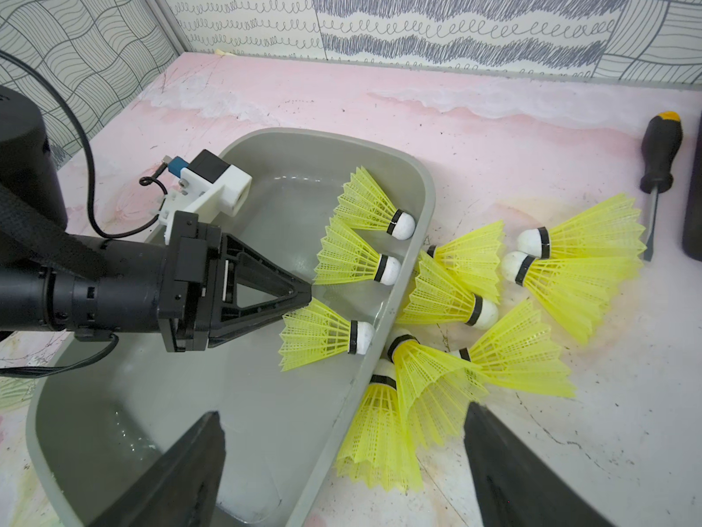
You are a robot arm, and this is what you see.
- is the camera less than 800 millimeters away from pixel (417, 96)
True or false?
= true
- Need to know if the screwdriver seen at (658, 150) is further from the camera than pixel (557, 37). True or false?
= false
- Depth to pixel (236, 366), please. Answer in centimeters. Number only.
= 27.7
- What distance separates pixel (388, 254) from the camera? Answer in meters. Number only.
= 0.300
